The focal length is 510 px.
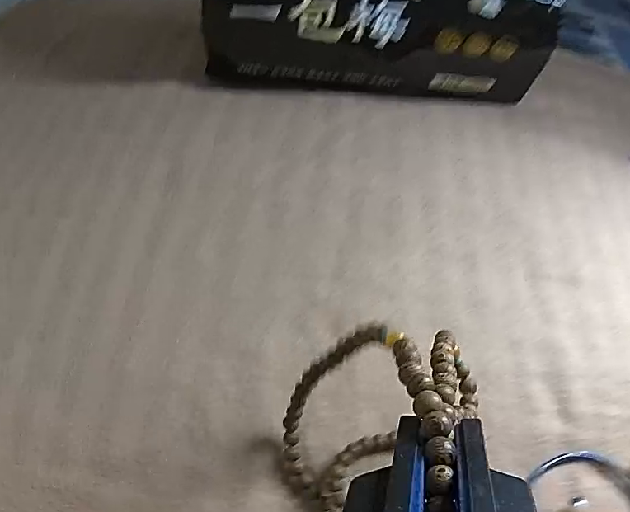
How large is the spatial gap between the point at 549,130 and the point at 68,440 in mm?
365

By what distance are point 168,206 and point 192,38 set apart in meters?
0.171

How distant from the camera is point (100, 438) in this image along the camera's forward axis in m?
0.201

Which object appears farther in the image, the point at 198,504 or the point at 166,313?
the point at 166,313

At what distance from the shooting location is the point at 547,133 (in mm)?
342

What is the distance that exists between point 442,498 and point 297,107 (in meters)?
0.278

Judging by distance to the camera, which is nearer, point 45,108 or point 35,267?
point 35,267

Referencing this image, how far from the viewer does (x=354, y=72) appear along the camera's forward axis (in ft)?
1.069

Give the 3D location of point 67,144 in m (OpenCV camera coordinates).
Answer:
(-0.164, -0.073, 0.297)

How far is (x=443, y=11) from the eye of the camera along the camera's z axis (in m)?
0.296

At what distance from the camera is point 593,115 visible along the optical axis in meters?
0.364

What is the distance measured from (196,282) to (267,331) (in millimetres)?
45

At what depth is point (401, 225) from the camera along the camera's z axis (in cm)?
27.8

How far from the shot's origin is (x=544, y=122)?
34.9cm

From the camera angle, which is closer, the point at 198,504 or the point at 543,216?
the point at 198,504

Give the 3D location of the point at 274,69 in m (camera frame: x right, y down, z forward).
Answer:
(-0.031, -0.123, 0.323)

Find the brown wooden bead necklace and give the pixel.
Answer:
(425, 384)

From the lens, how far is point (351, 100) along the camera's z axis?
33.8cm
